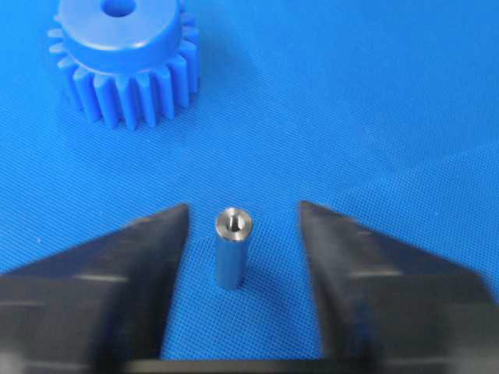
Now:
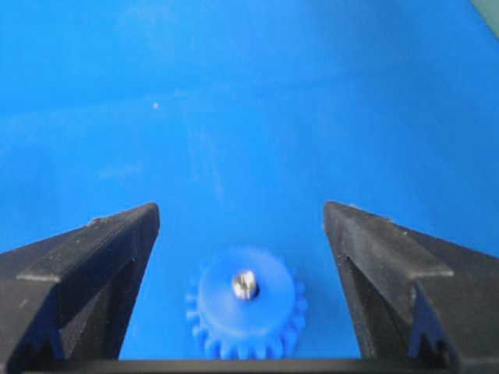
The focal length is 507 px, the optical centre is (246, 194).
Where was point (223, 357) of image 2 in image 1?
[98, 87]
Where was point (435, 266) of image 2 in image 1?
on the gripper
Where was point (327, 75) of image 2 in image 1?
out of view
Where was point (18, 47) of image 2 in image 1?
out of view
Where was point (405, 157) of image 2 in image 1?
out of view
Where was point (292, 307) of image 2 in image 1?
[175, 20]
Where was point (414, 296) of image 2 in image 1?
on the gripper
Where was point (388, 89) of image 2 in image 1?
out of view
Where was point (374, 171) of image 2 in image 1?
out of view
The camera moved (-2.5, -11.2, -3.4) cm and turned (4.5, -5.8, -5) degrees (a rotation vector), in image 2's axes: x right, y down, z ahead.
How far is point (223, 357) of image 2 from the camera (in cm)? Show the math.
Same point in image 1: (98, 87)
Lens distortion: small
Without the rotation = (98, 87) rotated by (-4.5, 5.8, 5) degrees = (162, 120)
Shift in y = 120 - 357 = -237 px
Pixels from centre = 120 - 194 = -74 px
Depth = (focal length · move down - pixels from centre · move ahead) / shift = (507 · (-11.2) - (-74) · (-3.4)) / (-237) = (-5678.4 - 251.6) / (-237) = -5930 / (-237) = 25.0 cm
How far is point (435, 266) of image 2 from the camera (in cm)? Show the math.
Same point in image 1: it moves with the camera, so can't triangulate
Depth by eye ≈ 9.7 cm
